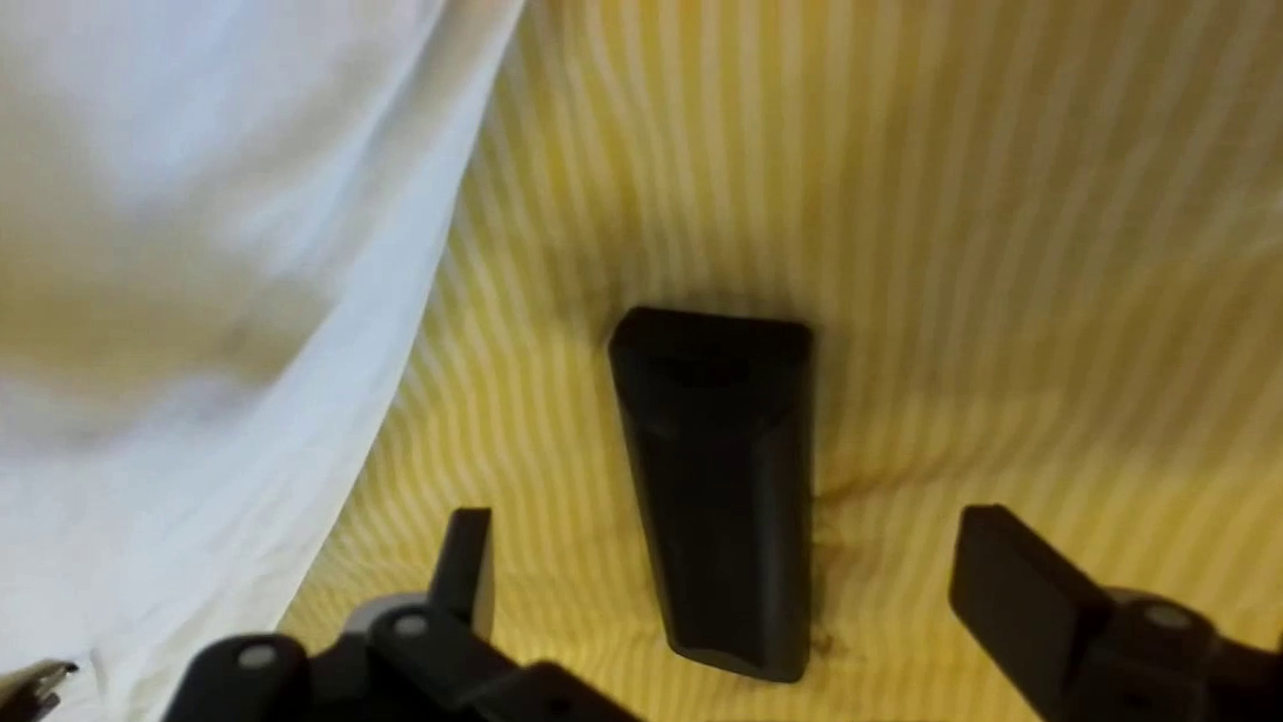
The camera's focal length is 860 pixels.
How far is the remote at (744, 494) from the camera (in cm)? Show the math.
Physical size: about 5.2 cm
Edge pixels: (637, 494), (813, 495)
Size in the image = sqrt((813 - 637)^2 + (495 - 494)^2) = 176 px
Depth = focal length * physical size / size in the image = 860 * 5.2 / 176 = 25.4 cm
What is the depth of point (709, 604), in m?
0.295
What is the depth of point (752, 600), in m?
0.282
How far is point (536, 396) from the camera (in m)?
0.263
